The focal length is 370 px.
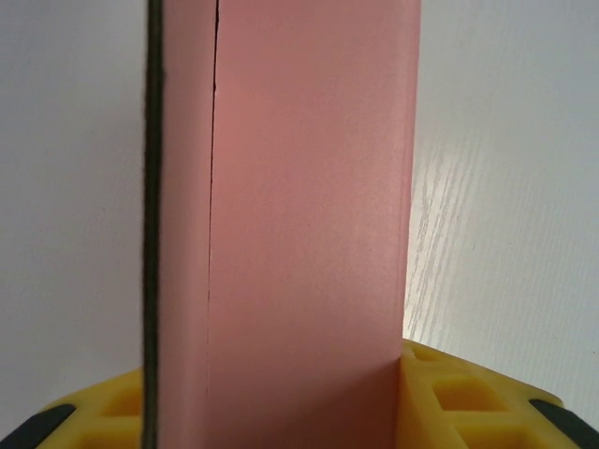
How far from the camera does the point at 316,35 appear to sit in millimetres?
67

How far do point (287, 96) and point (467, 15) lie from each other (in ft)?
0.594

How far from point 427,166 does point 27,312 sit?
7.82 inches

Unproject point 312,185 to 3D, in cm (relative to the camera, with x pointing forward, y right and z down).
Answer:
(6.8, 0.3, -0.7)

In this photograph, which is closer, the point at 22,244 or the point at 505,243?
the point at 22,244

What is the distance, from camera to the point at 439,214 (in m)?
0.188

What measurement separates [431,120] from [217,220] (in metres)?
0.159

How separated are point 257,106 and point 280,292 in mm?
34

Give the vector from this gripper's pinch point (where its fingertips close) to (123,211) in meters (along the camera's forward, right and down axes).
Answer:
(0.072, -0.080, -0.040)

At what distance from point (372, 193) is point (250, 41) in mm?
36

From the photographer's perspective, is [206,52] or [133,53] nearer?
[206,52]

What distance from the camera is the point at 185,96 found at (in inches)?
2.55

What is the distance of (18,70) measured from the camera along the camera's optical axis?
0.160 meters

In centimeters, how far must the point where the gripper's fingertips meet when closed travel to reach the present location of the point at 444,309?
12.0

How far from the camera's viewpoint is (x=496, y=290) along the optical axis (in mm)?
192

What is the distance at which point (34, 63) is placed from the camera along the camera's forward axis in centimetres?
16.1

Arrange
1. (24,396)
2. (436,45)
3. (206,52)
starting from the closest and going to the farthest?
(206,52) < (24,396) < (436,45)

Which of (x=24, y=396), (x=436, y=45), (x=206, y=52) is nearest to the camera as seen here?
(x=206, y=52)

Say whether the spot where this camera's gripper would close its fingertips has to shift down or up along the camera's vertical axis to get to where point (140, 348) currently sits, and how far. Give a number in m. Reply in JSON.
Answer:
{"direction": "down", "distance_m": 0.021}

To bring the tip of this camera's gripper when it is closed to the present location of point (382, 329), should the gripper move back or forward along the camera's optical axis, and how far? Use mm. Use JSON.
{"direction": "back", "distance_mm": 22}

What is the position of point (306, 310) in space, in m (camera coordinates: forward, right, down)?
(0.068, 0.002, 0.016)

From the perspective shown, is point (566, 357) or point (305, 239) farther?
point (566, 357)

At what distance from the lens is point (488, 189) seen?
19.3 centimetres

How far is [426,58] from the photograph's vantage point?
190 millimetres

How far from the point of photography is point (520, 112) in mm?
198

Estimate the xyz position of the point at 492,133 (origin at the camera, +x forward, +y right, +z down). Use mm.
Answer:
(195, 105, -49)

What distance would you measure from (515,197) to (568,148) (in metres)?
0.044
